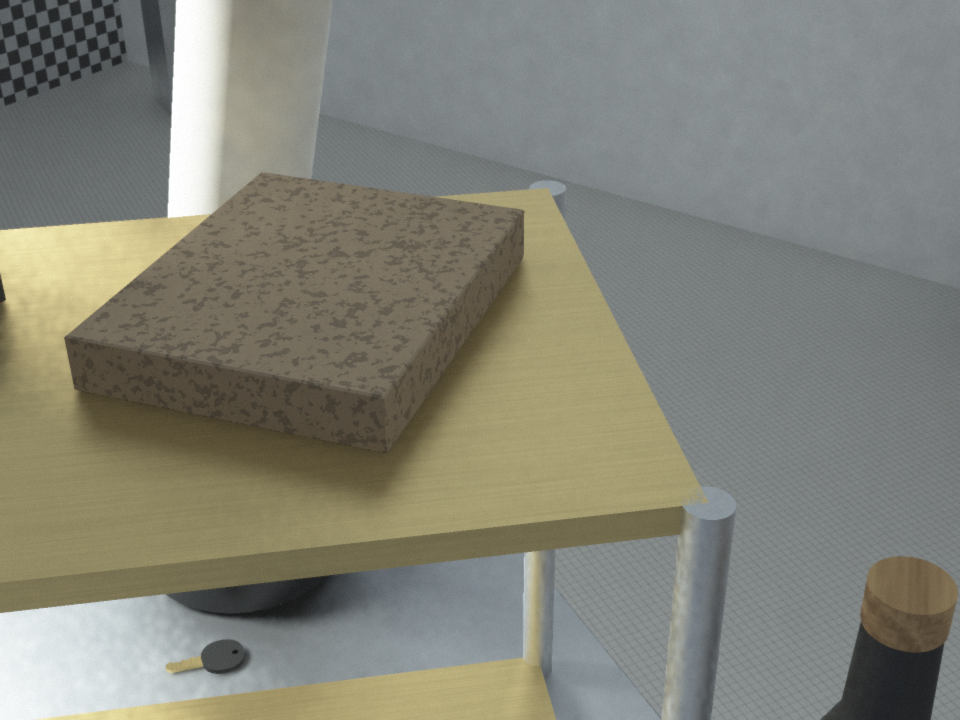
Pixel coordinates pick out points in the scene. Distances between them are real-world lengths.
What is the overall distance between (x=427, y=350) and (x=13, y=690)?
18.70 inches

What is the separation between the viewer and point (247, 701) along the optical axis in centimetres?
80.3

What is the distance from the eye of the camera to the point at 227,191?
2.374 feet

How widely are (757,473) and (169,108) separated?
232.6 cm

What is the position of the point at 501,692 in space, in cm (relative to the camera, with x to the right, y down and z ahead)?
(1.3, 20.1, 80.8)

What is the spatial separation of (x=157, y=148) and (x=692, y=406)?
191.6cm

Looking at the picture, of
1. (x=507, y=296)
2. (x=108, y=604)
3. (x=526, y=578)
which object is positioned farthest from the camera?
(x=108, y=604)

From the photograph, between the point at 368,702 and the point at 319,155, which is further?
the point at 319,155

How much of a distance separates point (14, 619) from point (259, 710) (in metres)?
0.20

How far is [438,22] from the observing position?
3.66 metres

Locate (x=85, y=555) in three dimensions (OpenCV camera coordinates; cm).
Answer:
(-12.7, 6.3, 42.9)

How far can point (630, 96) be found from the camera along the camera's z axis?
3.41m

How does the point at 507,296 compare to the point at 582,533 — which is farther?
the point at 507,296

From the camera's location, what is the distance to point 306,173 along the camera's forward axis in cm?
74.7

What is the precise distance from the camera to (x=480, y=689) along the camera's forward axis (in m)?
0.81

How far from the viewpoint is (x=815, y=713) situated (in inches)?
78.84

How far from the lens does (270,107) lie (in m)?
0.69
